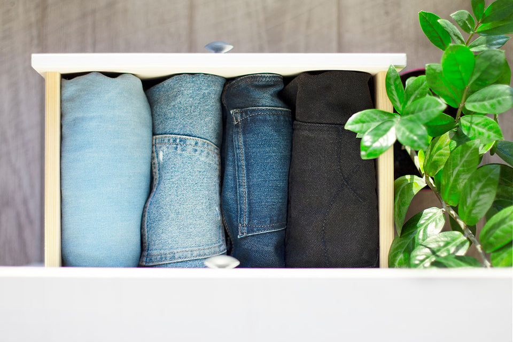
* **the wooden drawer frame located at column 206, row 67 distance from viewpoint:** 54.9 centimeters
* **distance camera to the light blue rolled jeans located at column 103, row 170:** 53.8 centimeters
* **camera-to-faded blue folded jeans located at column 184, row 173 distance:** 55.6 centimeters
* **sensor-to-stack of folded clothes located at column 217, row 171 distance:** 58.1 centimeters
* **less depth (the point at column 481, row 294 vs the point at column 285, row 185):** the point at column 481, row 294
